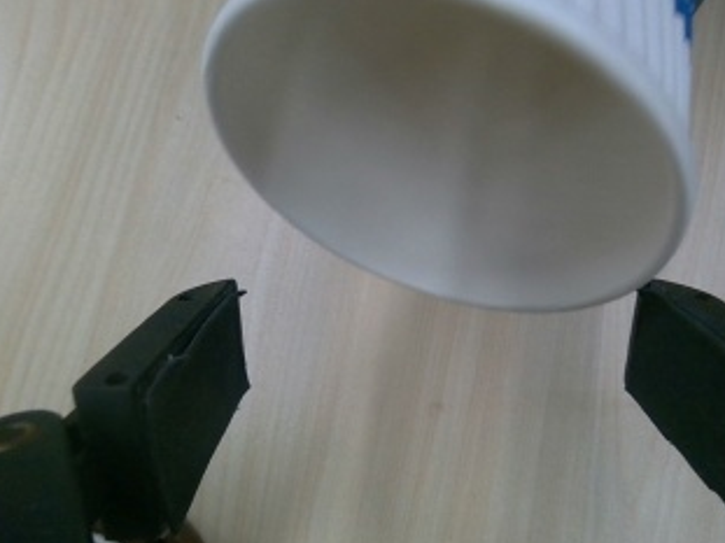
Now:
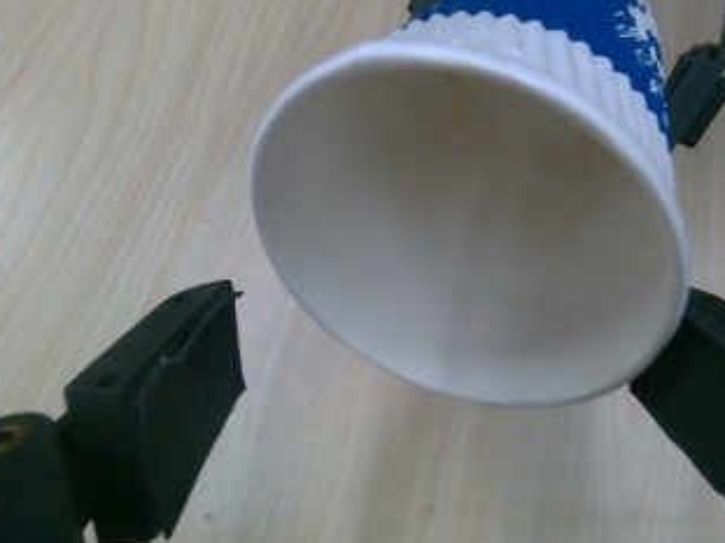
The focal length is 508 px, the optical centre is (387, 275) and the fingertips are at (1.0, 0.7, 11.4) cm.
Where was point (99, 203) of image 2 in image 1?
[59, 106]
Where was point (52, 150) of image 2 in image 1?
out of view
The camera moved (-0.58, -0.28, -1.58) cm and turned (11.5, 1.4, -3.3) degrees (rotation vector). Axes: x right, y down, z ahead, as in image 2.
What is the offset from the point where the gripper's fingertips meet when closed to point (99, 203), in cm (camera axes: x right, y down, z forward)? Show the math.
Match in image 1: (59, 106)
Lens distortion: small
With the camera's turn undone = (59, 106) rotated by (-11.5, -1.4, 3.3) degrees = (65, 194)
Parallax in x = 65 − 99 = -34 px
Pixels from centre = 65 − 387 = -322 px
Depth = (focal length × move right − pixels from centre × move ahead) ÷ parallax = (508 × (-0.58) − (-322) × (-1.58)) ÷ (-34) = (-294.64 − 508.76) ÷ (-34) = -803.4 ÷ (-34) = 23.6 cm
Right of the camera = (x − centre x) × depth ÷ focal length = (99 − 387) × 23.6 ÷ 508 = -13.4 cm
Down from the camera = (y − centre y) × depth ÷ focal length = (203 − 275) × 23.6 ÷ 508 = -3.3 cm
From the fingertips = (right, down, depth) − fingertips = (-13.4, -3.3, 23.6) − (1.0, 0.7, 11.4) = (-14.4, -4.0, 12.2) cm
Between the fingers? no
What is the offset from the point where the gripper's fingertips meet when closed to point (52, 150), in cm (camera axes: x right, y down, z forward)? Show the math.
Match in image 1: out of view, so can't triangulate
Depth ≈ 24.9 cm
Right of the camera ≈ -16.6 cm
Down from the camera ≈ -6.2 cm
From the fingertips = (right, down, depth) − fingertips = (-16.6, -6.2, 24.9) − (1.0, 0.7, 11.4) = (-17.6, -6.9, 13.5) cm
Between the fingers? no
